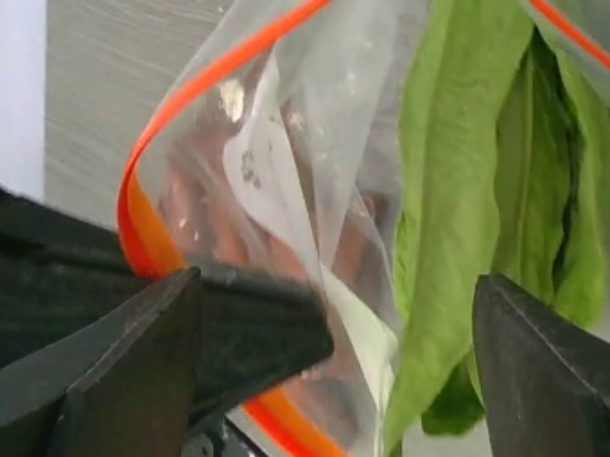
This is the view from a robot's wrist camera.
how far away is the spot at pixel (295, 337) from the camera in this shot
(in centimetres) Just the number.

17.2

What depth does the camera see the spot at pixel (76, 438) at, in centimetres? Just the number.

8.4

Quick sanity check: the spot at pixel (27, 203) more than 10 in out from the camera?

no

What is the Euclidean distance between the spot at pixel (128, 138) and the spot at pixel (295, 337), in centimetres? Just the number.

45.2

